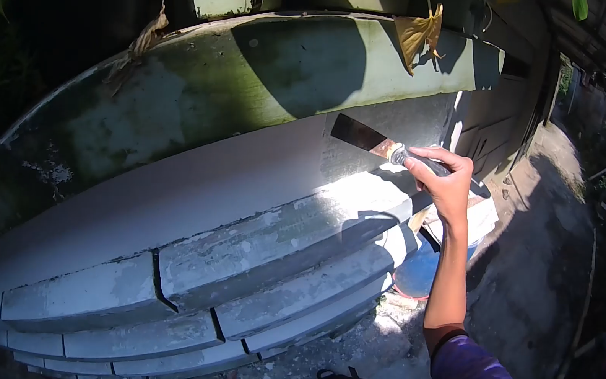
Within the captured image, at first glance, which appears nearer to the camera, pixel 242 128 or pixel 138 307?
pixel 242 128

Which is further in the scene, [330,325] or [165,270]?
[330,325]

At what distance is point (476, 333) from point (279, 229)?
1.894 m

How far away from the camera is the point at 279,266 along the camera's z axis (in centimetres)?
32.1

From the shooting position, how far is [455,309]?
1.021 feet

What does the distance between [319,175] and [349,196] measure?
0.206 feet

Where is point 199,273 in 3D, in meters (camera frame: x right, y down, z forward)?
(-0.141, 0.117, 0.286)

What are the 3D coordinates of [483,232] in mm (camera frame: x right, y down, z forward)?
(935, 229, 940)

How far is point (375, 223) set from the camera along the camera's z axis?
378 millimetres

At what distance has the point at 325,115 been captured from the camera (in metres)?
0.308

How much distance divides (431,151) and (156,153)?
31.1 centimetres

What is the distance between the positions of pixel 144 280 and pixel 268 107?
1.008 ft

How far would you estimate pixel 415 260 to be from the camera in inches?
44.83

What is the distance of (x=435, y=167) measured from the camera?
0.948 feet

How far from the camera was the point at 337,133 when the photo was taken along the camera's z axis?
315 millimetres

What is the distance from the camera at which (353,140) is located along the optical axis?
0.314 m

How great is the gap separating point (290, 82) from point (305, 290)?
1.670ft

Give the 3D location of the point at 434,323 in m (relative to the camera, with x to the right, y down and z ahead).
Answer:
(0.243, 0.249, 0.332)

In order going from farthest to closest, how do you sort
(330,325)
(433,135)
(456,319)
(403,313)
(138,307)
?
(403,313) → (330,325) → (433,135) → (456,319) → (138,307)

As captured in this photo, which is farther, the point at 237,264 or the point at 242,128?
the point at 237,264

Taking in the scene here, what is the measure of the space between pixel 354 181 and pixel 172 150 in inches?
12.88

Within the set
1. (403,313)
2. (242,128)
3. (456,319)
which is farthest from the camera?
(403,313)

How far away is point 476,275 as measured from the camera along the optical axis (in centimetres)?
150.9
